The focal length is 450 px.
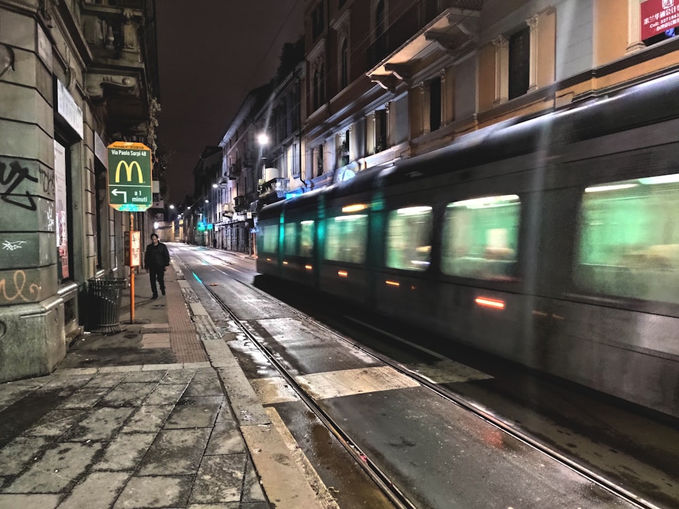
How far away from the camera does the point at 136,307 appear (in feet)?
38.0

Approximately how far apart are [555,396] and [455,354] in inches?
76.4

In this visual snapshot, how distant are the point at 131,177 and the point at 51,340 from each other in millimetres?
3855

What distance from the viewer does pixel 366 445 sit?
407 centimetres

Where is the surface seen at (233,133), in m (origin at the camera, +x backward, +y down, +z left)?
(-60.84, -16.44, 14.41)

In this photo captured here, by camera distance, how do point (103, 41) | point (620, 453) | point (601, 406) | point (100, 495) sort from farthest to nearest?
point (103, 41)
point (601, 406)
point (620, 453)
point (100, 495)

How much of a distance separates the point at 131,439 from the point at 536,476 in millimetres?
3370

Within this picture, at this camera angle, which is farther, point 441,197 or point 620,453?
point 441,197

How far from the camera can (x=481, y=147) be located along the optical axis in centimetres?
638

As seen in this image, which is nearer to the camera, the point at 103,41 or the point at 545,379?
the point at 545,379

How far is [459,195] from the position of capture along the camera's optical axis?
673 centimetres

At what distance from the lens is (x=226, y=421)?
433 centimetres

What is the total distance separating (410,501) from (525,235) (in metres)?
3.57

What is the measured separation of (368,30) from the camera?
21734 mm

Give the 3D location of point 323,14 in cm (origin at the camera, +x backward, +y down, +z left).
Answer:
(-2755, -1474, 98)

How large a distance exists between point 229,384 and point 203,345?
7.39 ft

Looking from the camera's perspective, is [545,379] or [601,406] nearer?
[601,406]

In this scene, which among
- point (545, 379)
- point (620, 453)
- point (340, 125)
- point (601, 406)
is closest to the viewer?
point (620, 453)

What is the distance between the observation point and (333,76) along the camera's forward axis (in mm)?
26688

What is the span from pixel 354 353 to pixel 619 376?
3.74 metres

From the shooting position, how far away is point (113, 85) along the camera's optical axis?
376 inches

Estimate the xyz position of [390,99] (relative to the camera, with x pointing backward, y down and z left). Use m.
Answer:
(-19.45, -6.73, -2.22)

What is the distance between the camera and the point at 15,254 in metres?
5.54
